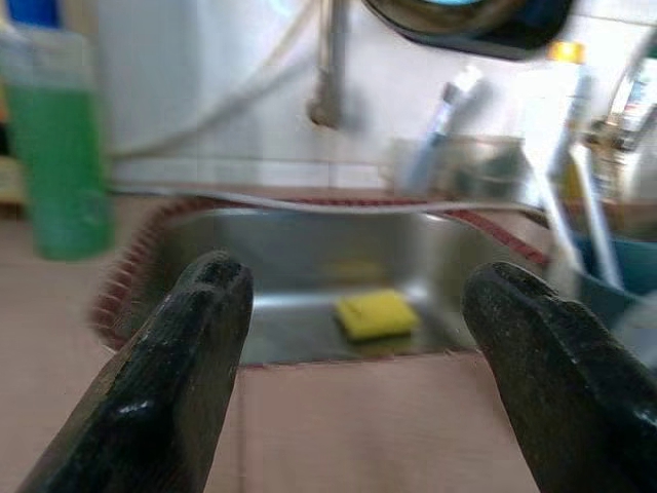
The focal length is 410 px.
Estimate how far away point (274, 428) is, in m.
0.198
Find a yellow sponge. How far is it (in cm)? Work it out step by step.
Location: (380, 313)
Endpoints: (340, 320), (411, 309)
Span in pixels = sqrt((411 - 340)^2 + (320 - 309)^2) = 72 px
Actual span ≈ 10.1 cm
Depth = focal length * actual span / span in pixels = 410 * 10.1 / 72 = 57.5 cm
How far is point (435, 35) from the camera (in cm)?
54.8
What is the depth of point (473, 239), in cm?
53.8
